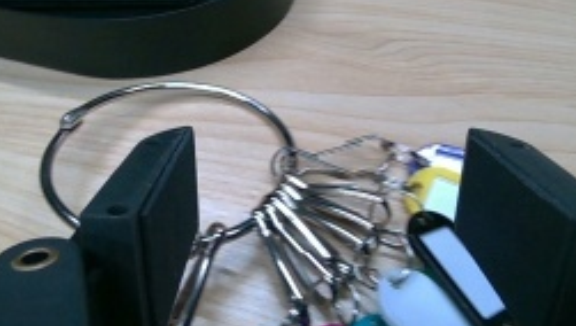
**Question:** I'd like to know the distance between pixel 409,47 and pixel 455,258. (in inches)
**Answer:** 4.6

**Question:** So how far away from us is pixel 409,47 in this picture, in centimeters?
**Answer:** 22.7

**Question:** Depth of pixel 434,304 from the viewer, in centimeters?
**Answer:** 13.4

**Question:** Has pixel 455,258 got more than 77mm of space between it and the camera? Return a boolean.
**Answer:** true

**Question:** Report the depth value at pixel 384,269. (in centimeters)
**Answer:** 15.2

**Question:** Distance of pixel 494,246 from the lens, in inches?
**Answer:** 3.5

